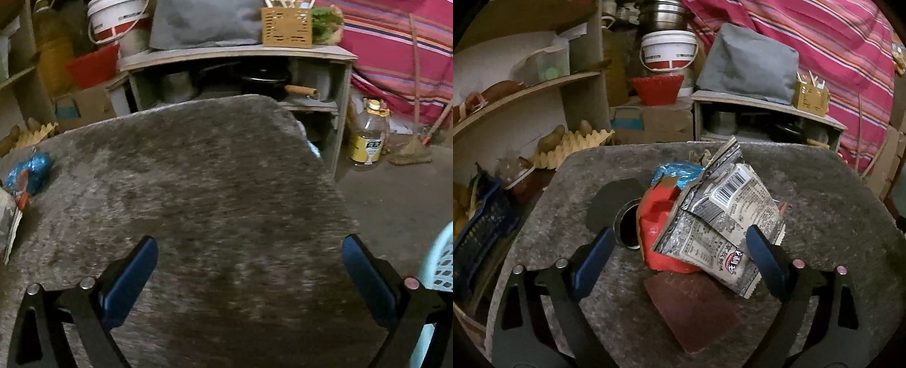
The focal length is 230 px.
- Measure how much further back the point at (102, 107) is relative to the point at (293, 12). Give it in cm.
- 12.8 centimetres.
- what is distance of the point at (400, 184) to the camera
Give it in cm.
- 81.9 centimetres.
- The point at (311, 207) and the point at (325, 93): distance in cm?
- 61.1 centimetres.
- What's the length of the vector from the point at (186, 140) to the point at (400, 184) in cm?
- 100.6 centimetres.
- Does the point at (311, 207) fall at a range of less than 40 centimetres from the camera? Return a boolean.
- True
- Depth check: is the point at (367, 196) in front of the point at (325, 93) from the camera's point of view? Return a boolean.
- False
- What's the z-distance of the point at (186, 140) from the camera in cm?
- 30.1 centimetres.
